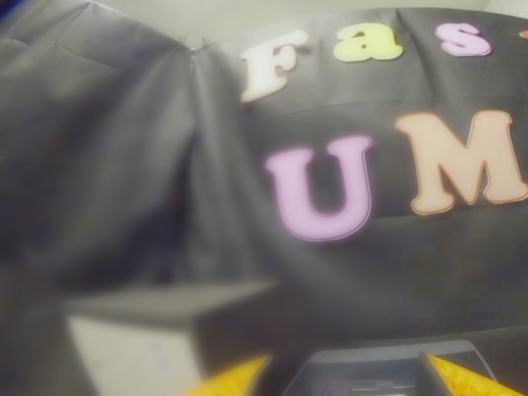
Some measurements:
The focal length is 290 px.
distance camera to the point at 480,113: 0.608 m
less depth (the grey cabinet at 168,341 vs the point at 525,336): The grey cabinet at 168,341
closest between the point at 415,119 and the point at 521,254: The point at 521,254
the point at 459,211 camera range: 0.591 m
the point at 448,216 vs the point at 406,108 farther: The point at 406,108
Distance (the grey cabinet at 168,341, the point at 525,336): 0.811 m
